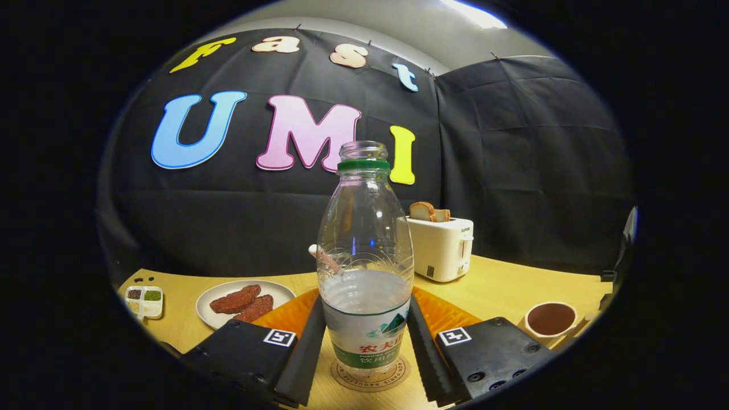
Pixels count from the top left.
### Say how far the orange mat located at (450, 314) is from the bottle located at (364, 267).
6.6 cm

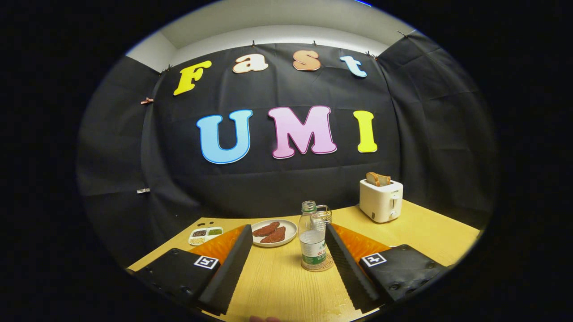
### Say how far the bottle located at (312, 237) is from the coaster located at (323, 267).
13.6 cm

